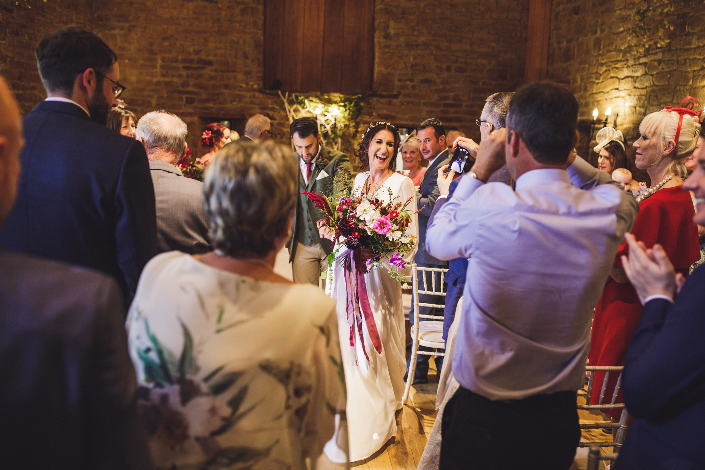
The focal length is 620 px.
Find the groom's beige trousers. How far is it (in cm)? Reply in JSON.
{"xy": [309, 263], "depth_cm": 372.8}
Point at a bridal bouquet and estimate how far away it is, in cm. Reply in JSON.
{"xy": [360, 235], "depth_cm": 283.7}
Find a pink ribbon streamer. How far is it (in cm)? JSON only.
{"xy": [358, 302], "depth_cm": 296.3}
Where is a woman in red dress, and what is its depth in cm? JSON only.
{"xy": [648, 229], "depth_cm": 233.8}
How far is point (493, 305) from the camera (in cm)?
169.4
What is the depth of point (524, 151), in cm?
170.6
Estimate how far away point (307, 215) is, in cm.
374.2
